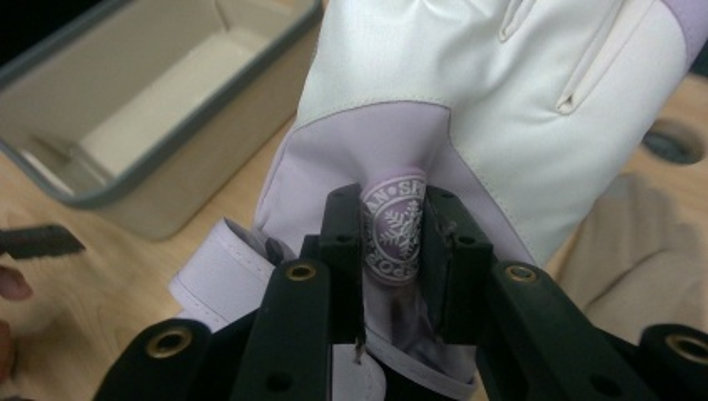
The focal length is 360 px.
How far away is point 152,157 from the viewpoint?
0.244 metres

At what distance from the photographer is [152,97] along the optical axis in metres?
0.395

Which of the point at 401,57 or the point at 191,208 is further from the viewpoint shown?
the point at 191,208

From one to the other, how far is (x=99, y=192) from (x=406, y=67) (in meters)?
0.222

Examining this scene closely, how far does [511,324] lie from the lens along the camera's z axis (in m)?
0.060

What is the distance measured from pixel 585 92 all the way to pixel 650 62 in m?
0.019

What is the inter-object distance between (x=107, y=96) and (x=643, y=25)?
0.437 meters

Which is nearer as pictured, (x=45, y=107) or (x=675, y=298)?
(x=675, y=298)

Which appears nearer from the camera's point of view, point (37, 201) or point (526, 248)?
point (526, 248)

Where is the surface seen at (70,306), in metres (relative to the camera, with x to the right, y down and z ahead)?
(-0.224, 0.085, 0.286)

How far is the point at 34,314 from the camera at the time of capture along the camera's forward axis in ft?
0.934

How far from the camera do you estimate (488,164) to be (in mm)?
107

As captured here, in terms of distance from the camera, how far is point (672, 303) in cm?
24.2

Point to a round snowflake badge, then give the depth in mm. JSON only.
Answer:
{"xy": [396, 231], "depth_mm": 92}

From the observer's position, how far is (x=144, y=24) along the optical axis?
14.69 inches

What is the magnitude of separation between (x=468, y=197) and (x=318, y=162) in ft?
0.157

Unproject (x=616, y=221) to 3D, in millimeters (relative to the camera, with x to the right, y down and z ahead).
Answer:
(200, 16, 273)

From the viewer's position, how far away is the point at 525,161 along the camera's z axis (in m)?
0.107
